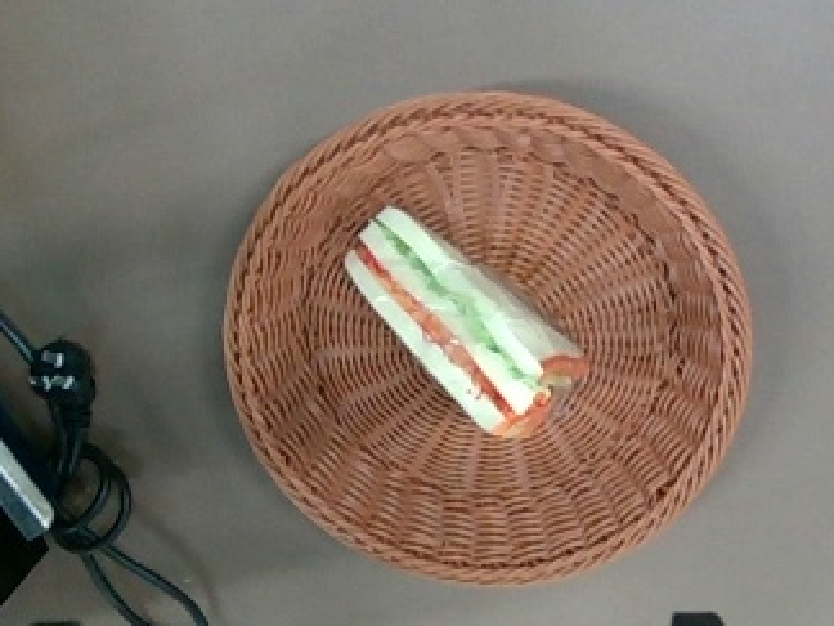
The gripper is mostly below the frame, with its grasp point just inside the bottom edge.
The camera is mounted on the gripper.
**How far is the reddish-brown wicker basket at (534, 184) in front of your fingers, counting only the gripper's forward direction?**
Estimated 417 mm.

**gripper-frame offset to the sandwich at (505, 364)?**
You'd move 12 mm right, 37 mm down and 330 mm forward.

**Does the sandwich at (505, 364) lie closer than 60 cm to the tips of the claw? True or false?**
true

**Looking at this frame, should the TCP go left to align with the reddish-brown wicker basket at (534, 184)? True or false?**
false

